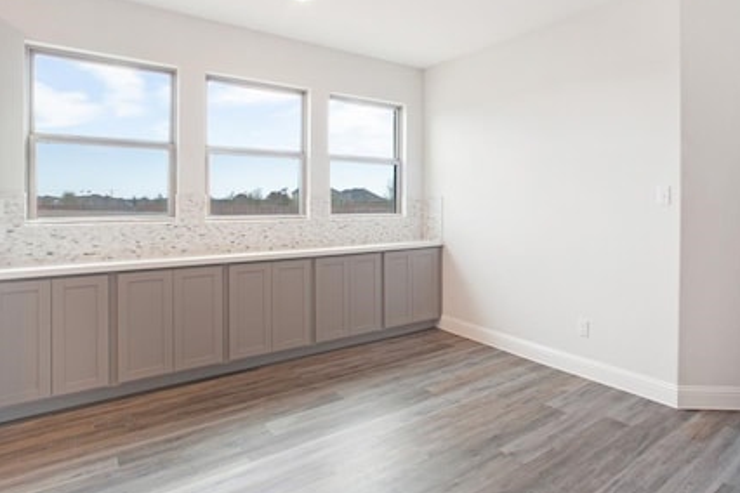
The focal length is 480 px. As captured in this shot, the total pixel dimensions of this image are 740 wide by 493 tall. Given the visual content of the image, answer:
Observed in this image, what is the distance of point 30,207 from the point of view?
3.59 metres

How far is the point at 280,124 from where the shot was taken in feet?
14.7

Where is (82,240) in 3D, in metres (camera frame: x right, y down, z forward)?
(-1.94, -0.07, 3.67)

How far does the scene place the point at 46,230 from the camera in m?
3.57

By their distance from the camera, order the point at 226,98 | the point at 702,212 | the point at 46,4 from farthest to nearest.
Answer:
the point at 226,98 > the point at 46,4 > the point at 702,212

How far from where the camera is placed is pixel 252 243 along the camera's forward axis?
428 centimetres

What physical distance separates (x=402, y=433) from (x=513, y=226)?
2.05m

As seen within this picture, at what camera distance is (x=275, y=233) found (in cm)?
439

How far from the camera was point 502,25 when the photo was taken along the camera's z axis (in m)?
3.64

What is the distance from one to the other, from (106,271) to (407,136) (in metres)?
2.94

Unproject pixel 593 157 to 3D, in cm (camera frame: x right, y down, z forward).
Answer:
(166, -66, 332)

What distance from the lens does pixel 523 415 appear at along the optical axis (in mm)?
2935

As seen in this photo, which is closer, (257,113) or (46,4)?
(46,4)

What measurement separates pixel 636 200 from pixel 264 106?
318 centimetres

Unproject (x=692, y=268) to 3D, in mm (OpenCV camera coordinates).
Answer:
(2062, 141, 2829)

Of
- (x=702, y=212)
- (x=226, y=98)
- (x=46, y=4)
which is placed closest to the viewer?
(x=702, y=212)

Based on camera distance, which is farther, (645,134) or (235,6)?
(235,6)

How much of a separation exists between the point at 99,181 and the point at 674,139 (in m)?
4.03

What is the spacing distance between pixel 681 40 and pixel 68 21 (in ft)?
13.3

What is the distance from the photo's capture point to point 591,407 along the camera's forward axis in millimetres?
2985

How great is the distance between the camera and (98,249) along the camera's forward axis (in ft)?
12.2

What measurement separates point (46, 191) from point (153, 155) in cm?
71
